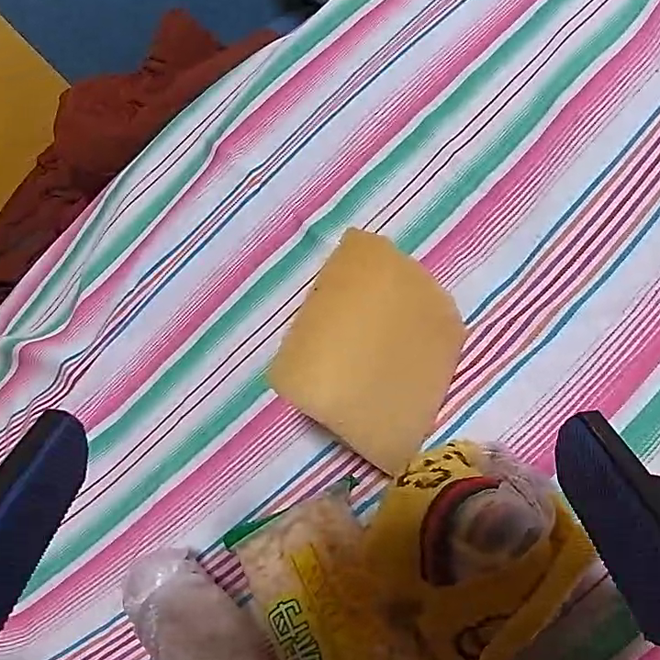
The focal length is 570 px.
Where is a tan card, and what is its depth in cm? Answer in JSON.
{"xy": [369, 349], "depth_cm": 17.6}
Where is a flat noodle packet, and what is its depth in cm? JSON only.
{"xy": [323, 606], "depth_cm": 16.1}
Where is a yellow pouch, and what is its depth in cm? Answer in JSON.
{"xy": [470, 560], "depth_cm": 12.4}
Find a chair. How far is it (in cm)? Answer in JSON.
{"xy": [2, 0], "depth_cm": 71.5}
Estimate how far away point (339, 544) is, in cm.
17.3
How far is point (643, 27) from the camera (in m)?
0.24
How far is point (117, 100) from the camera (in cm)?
43.8
